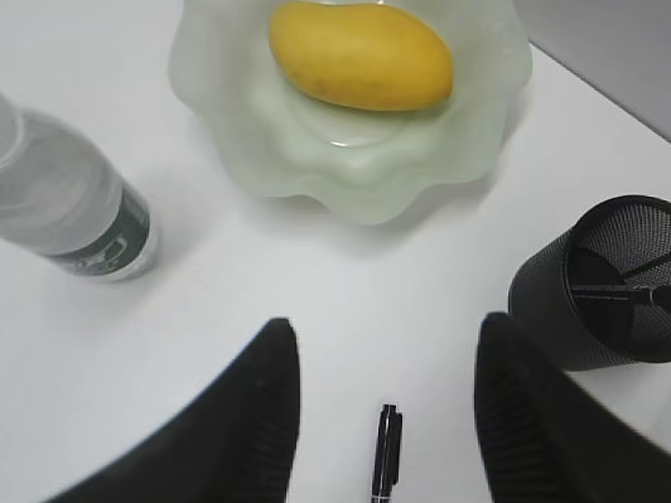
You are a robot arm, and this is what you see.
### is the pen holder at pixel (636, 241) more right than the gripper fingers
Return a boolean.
True

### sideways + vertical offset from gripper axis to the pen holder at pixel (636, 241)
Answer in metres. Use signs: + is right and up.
0.140, -0.075

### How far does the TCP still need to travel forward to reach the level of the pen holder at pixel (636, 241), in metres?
0.212

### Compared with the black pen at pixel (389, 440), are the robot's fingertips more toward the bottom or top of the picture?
Top

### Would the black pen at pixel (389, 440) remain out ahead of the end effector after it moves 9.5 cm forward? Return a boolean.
True

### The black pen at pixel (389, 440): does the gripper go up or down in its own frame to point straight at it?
down

